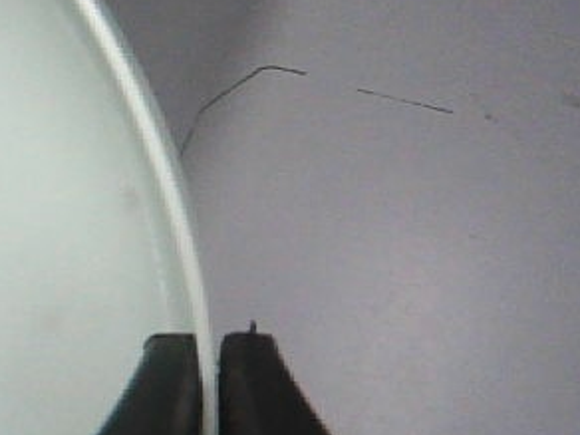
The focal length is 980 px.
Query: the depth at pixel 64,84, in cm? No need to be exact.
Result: 14 cm
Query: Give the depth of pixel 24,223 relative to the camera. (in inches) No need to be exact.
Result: 6 in
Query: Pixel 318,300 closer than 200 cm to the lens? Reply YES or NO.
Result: YES
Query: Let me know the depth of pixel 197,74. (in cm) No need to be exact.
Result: 151 cm
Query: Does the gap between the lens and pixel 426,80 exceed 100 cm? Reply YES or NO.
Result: YES
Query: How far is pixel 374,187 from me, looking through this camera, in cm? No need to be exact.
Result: 140 cm
